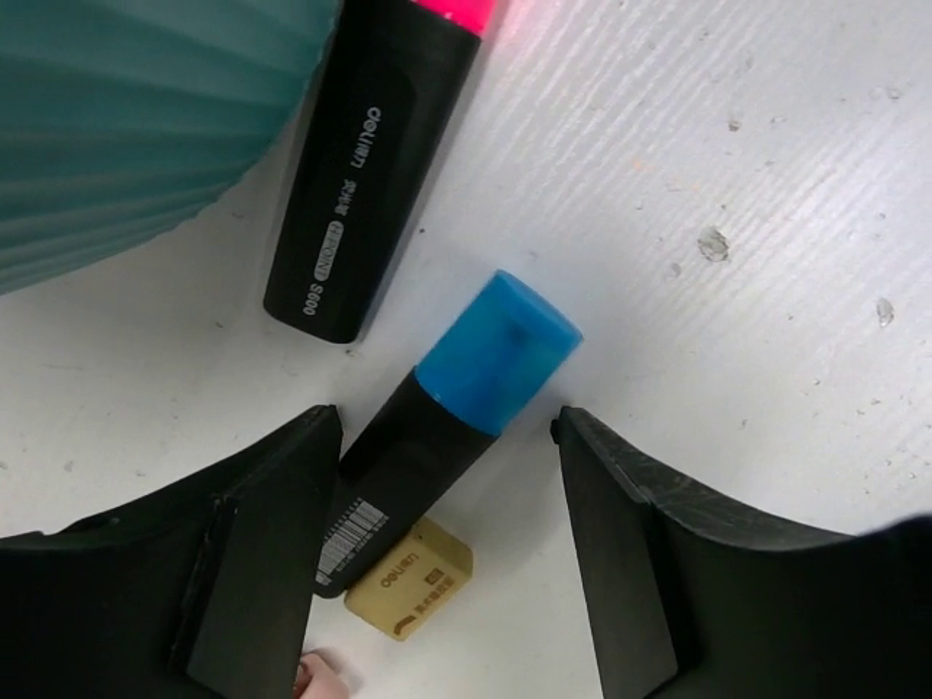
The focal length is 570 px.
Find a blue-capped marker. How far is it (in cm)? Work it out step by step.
Position in the image: (510, 341)
Edge pixels: (385, 406), (462, 473)
Apparent span = √((462 - 385)² + (473 - 406)²) = 102 px
Actual span ≈ 2.4 cm
Distance from the camera = focal length × actual span / apparent span = 570 × 2.4 / 102 = 13.4 cm
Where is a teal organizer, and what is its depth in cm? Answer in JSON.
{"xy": [140, 105], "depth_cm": 6.2}
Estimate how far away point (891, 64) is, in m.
0.118
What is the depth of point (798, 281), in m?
0.134
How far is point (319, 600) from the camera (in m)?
0.174
